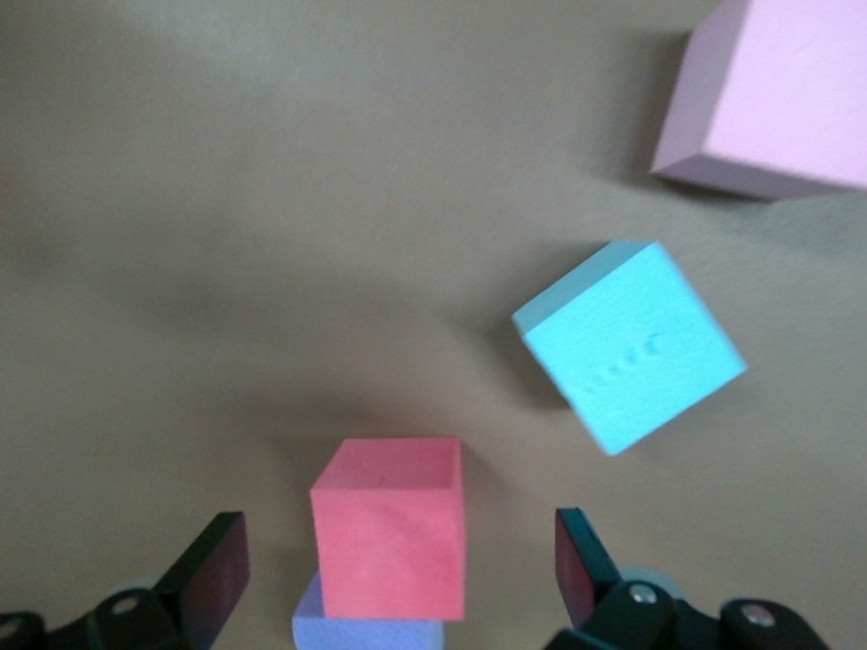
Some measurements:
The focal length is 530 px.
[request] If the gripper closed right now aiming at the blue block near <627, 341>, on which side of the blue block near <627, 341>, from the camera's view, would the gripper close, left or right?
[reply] left
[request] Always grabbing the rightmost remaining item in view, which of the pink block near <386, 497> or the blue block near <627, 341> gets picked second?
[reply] the pink block
